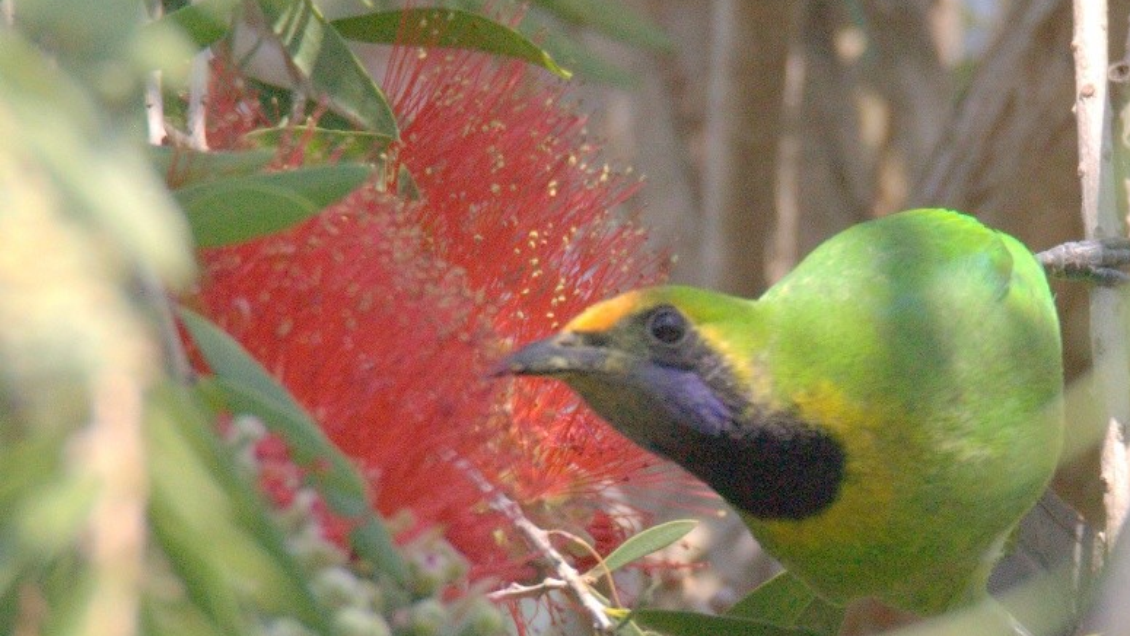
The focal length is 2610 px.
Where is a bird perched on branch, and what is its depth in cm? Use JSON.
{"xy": [850, 398], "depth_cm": 51.0}
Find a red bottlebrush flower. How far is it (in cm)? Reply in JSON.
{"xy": [449, 302], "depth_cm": 43.9}
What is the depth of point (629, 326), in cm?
48.2
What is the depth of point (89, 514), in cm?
30.1
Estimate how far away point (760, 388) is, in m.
0.505
